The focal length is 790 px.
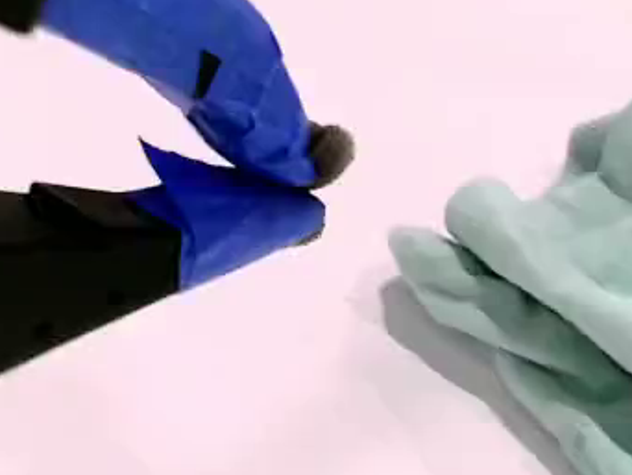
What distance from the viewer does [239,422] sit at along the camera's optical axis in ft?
0.652

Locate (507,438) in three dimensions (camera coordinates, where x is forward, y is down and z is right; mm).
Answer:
(175, 49, 43)

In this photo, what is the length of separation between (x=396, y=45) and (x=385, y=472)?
251 millimetres

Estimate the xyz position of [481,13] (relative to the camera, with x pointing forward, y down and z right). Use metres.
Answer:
(0.382, -0.120, 0.081)

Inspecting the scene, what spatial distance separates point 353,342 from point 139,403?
58 millimetres

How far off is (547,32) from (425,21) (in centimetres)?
6.6

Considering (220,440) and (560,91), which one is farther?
(560,91)

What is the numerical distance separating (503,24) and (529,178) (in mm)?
141

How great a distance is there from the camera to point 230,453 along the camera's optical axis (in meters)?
0.191

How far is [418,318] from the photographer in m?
0.213

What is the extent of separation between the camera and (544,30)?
0.349m

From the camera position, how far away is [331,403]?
19.6cm

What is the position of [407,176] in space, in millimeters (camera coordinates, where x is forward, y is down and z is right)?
(274, -24, 32)

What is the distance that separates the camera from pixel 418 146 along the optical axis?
0.949 feet

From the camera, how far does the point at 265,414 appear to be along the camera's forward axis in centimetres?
19.8

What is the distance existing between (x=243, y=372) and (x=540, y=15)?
0.818 feet

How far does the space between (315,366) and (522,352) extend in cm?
5.5

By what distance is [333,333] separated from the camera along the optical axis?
21.7 centimetres

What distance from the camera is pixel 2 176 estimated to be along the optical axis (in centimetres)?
34.1
